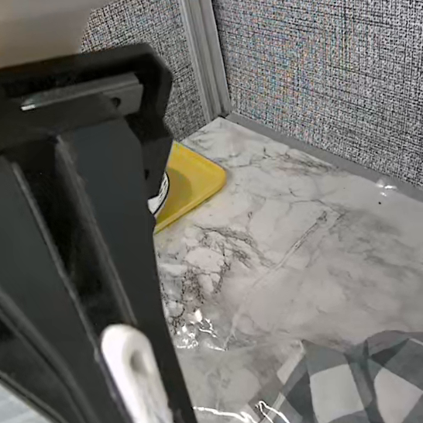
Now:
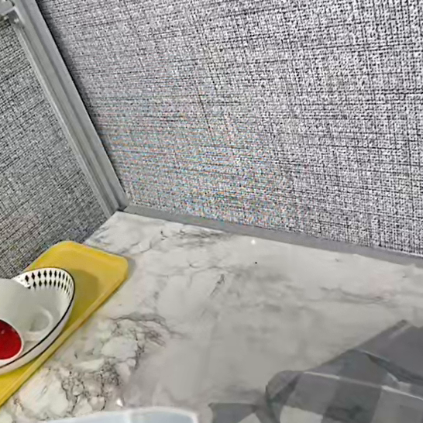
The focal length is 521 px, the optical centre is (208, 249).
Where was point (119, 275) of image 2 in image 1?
[214, 184]
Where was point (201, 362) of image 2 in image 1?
[289, 297]
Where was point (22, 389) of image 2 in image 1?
hidden
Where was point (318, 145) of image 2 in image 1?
out of view
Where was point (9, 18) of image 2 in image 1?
out of view
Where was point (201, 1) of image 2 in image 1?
out of view
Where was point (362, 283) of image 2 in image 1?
out of view
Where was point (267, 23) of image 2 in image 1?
out of view
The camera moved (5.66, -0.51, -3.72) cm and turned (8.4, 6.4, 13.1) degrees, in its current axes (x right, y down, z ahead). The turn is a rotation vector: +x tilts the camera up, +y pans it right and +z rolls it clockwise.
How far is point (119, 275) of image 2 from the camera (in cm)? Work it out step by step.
In image 1: (214, 184)
Lens distortion: small, but non-square pixels can throw off triangulation
Estimated depth ≈ 84.4 cm
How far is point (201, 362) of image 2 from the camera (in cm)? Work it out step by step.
In image 1: (289, 297)
Lens distortion: small, but non-square pixels can throw off triangulation
Estimated depth ≈ 65.3 cm
